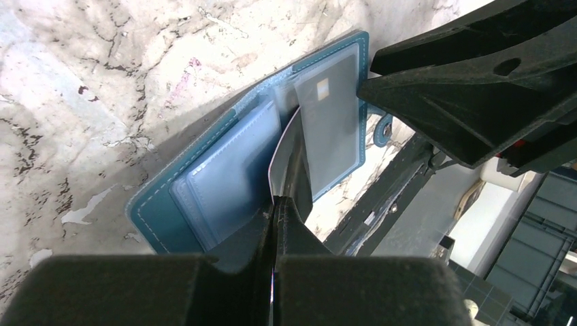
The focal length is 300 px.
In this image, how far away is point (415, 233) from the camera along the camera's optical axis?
49.9cm

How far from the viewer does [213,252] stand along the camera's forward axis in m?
0.080

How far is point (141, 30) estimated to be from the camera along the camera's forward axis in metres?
0.095

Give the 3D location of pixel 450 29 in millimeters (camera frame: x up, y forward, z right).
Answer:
(73, 155, 85)

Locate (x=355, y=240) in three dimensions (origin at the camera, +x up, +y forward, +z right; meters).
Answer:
(-0.078, 0.313, 0.068)

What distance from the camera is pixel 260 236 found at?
0.093 m

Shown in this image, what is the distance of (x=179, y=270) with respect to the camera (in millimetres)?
33

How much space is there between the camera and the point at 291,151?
0.507 ft

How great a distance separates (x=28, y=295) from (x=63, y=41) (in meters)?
0.081

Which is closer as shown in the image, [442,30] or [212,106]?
[212,106]

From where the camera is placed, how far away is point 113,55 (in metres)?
0.093

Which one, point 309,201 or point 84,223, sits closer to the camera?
point 84,223

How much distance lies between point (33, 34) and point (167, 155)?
0.182 ft

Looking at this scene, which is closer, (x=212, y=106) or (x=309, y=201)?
(x=212, y=106)

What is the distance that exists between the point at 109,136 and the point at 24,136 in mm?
22

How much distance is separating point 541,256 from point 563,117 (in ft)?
7.992

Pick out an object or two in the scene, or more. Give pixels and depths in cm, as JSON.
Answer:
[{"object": "open wallet", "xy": [228, 166], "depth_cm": 12.7}]

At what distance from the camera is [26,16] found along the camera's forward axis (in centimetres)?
7.6
